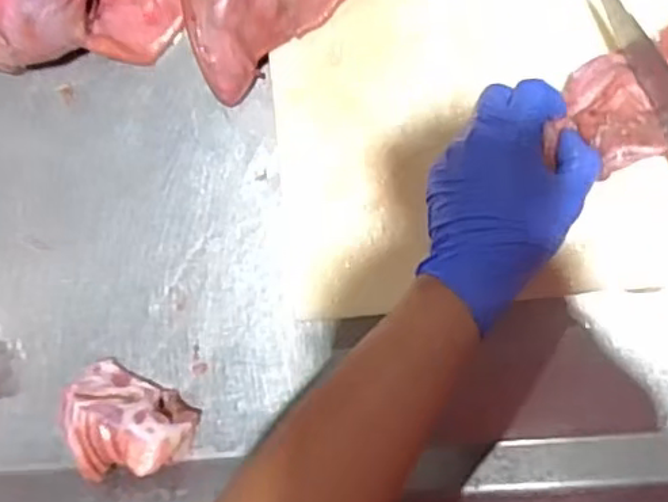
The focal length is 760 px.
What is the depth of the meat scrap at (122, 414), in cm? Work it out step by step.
Edge pixels: (61, 420), (200, 420)
Actual size: about 9.2 cm
Apparent size = 200 - 61 = 139 px
Distance = focal length * actual size / apparent size = 760 * 9.2 / 139 = 50.3 cm
